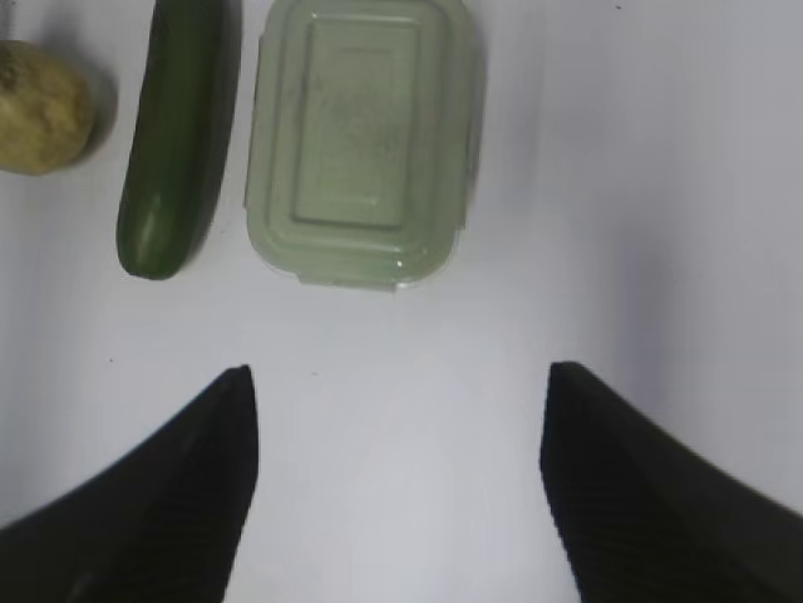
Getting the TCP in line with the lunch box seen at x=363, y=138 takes 12 millimetres left and 15 millimetres up.
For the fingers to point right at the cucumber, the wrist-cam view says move up.
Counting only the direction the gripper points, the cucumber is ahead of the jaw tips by 219 millimetres.
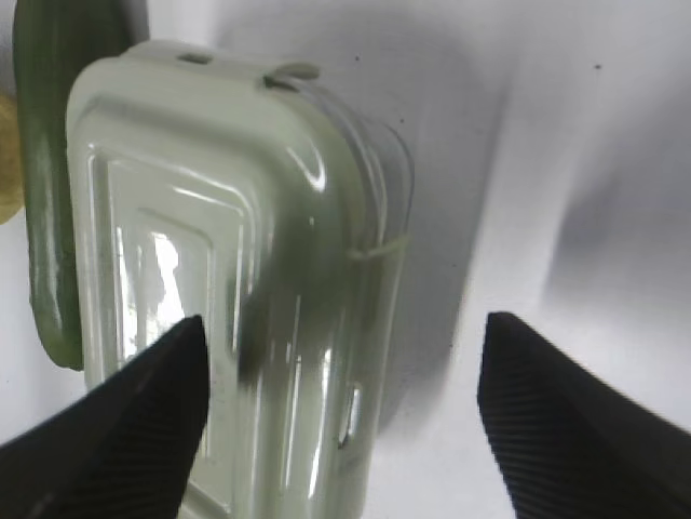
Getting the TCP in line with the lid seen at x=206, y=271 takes 33 millimetres left and 13 millimetres up.
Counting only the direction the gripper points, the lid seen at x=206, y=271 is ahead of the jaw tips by 16 millimetres.
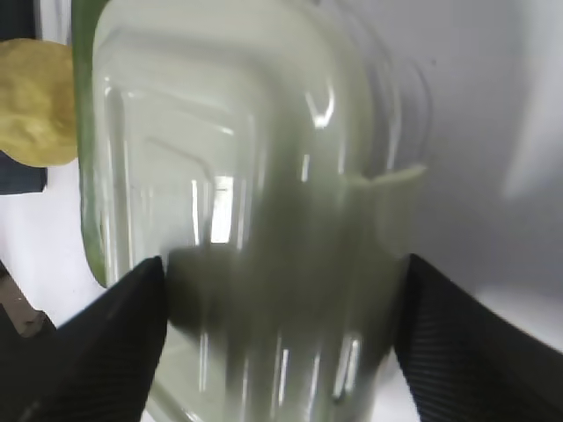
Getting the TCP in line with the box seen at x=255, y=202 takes 5 millimetres left and 34 millimetres up.
